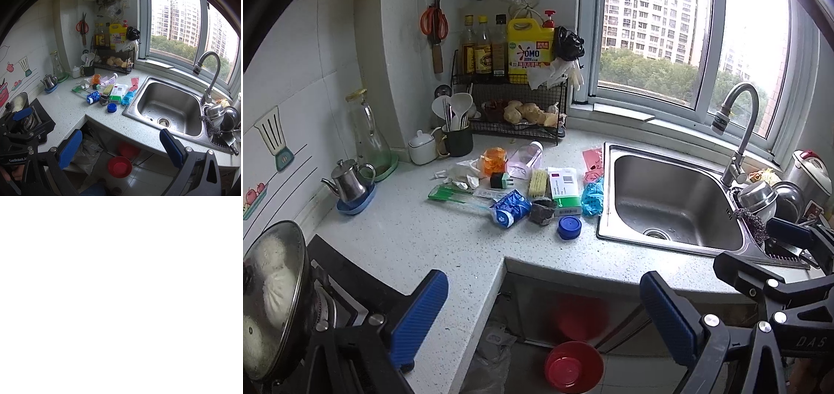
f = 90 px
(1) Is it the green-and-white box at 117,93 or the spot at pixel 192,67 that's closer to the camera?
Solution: The green-and-white box at 117,93 is in front.
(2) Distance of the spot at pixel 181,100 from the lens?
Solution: The depth is 24.1 in.
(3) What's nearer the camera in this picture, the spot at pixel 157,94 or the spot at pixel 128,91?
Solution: Pretty sure it's the spot at pixel 128,91.
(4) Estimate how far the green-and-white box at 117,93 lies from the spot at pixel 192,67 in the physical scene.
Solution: About 27.6 in, straight-line.
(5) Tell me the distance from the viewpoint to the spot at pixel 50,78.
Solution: 21.5 in.
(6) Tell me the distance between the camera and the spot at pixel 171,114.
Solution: I'd say 26.2 in.
